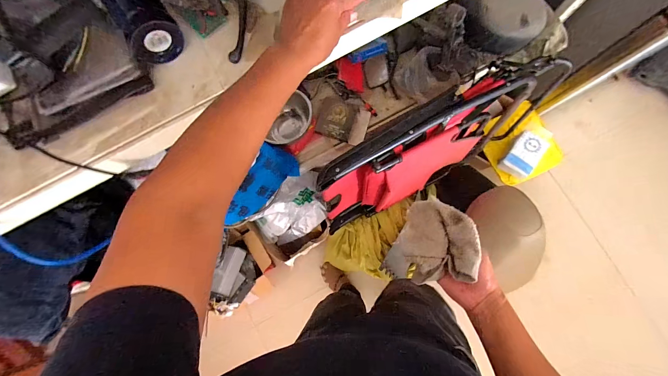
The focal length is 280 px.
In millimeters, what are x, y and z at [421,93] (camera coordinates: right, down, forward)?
(295, -316, 949)

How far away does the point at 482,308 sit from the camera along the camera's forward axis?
409 millimetres

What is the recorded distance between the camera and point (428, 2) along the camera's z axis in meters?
0.505

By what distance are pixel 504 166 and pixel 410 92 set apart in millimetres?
593

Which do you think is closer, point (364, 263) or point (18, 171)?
point (18, 171)

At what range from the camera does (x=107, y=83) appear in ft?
1.483

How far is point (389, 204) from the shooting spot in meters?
1.196

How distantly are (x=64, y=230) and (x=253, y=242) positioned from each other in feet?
2.335

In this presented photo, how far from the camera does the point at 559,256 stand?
1493 millimetres

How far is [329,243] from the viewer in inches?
50.62

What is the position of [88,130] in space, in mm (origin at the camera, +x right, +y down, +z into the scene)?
(-385, -91, 443)

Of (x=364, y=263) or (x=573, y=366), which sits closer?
(x=364, y=263)

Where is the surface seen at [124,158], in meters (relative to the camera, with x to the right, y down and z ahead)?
(-0.335, -0.047, 0.451)

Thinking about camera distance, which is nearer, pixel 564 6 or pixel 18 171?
pixel 18 171

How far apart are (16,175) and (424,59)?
1.044 meters

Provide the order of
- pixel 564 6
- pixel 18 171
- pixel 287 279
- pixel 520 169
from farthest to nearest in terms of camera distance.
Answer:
1. pixel 287 279
2. pixel 520 169
3. pixel 564 6
4. pixel 18 171

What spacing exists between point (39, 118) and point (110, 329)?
44.5cm

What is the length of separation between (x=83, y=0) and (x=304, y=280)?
4.064 feet

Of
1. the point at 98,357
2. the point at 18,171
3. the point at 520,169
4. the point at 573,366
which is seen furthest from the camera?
the point at 573,366

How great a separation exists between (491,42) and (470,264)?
69.6cm

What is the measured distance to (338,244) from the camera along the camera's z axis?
125.6 cm

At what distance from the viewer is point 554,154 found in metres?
1.247

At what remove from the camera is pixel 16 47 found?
1.298 feet
